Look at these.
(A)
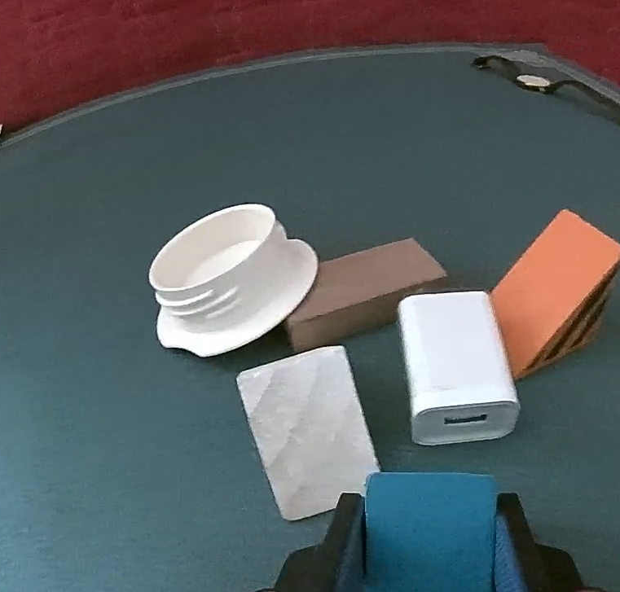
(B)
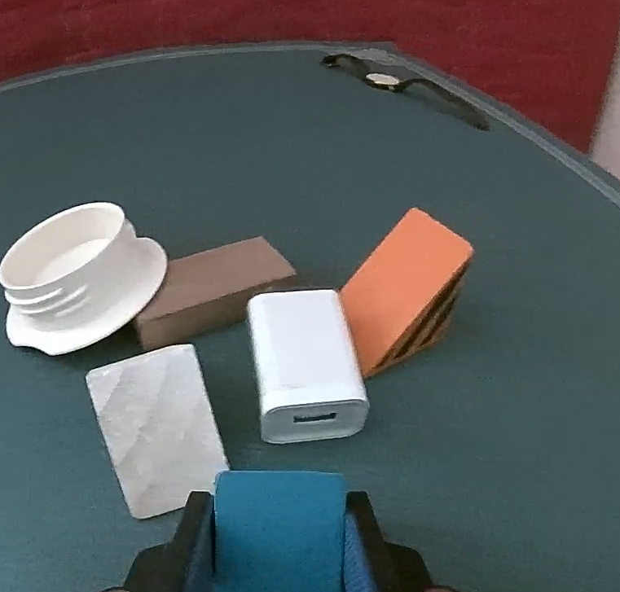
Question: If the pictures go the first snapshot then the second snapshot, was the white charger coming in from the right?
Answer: yes

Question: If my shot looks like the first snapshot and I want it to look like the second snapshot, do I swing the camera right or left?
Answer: right

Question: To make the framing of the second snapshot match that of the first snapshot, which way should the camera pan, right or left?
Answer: left

